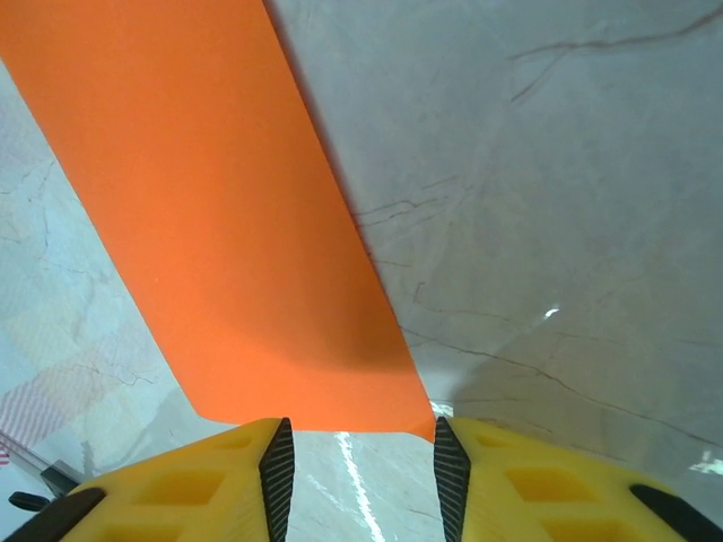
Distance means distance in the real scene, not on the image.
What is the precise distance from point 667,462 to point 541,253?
0.041m

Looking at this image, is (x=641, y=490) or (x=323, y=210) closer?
(x=641, y=490)

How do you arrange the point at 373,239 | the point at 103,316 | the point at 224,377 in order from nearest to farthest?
the point at 373,239 → the point at 224,377 → the point at 103,316

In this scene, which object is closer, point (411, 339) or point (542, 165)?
point (542, 165)

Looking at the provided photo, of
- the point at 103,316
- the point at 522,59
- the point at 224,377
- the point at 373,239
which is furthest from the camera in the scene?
the point at 103,316

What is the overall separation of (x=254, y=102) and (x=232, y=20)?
1.4 centimetres

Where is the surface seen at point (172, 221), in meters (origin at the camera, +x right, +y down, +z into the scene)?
(-0.049, -0.013, 0.117)

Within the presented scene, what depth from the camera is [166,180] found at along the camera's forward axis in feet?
0.360

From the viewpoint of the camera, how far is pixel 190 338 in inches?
5.58

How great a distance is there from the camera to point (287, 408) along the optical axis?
0.425 ft

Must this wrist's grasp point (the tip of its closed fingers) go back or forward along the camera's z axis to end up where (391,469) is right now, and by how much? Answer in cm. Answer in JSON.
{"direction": "forward", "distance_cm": 2.3}

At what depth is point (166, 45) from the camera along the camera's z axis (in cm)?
8.9

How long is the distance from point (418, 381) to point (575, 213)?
4.9 centimetres

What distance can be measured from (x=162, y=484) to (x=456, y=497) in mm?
48

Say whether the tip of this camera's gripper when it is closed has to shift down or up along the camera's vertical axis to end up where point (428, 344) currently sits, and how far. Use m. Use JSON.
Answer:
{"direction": "up", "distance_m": 0.021}

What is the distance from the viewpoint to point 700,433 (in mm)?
67

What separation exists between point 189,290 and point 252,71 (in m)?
0.070

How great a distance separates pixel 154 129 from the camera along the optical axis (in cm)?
10.3

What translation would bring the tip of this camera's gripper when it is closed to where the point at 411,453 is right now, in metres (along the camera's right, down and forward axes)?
(0.012, 0.009, 0.015)

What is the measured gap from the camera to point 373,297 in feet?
0.296

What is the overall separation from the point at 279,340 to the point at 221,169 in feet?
0.148

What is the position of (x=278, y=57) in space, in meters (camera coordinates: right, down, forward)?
(-0.013, -0.037, 0.076)

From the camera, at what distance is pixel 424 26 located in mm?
61

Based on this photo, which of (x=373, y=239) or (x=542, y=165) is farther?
(x=373, y=239)

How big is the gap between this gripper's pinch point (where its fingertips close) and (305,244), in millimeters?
43

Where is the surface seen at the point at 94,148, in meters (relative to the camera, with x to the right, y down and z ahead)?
(-0.072, -0.034, 0.121)

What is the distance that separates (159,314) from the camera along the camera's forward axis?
146 millimetres
